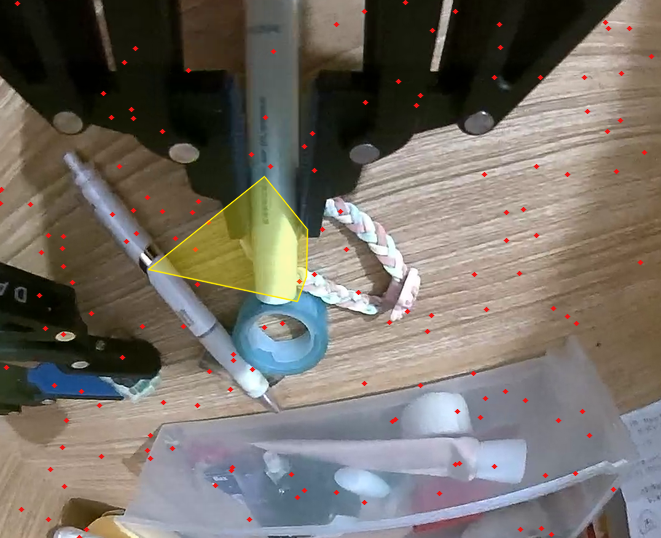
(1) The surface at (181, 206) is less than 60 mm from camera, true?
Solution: No.
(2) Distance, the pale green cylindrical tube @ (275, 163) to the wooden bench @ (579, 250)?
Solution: ~137 mm.
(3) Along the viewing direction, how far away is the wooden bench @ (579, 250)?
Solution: ~146 mm.
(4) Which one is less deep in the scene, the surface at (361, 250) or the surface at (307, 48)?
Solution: The surface at (307, 48).
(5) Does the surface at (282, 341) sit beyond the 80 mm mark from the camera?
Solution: Yes.
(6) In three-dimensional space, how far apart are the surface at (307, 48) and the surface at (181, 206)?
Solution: ~75 mm.
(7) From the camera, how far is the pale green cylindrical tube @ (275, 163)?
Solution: ~106 mm.
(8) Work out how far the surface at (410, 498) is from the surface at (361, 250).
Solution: ~101 mm.
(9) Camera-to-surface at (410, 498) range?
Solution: ~131 mm.
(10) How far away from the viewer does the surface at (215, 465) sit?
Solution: ~170 mm.
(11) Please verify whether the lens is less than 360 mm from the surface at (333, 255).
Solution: Yes.
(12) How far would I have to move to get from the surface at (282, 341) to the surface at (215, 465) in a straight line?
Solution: ~79 mm.
